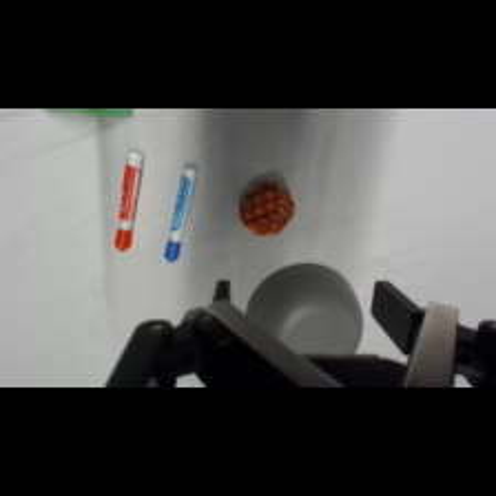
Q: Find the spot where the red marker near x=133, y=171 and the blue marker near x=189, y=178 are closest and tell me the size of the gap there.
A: 1.6 inches
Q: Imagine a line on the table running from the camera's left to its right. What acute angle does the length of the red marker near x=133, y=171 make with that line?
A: 76 deg
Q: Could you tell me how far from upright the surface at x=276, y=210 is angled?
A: 84 deg
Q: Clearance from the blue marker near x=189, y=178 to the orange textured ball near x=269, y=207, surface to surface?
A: 2.4 inches
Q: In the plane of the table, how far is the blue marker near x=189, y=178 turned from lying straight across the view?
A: 74 deg
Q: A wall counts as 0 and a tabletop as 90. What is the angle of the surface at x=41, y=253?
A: 90 deg
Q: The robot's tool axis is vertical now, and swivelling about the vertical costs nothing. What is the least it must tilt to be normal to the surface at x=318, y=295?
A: 42 deg
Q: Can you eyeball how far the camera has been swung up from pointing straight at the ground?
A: 17 deg
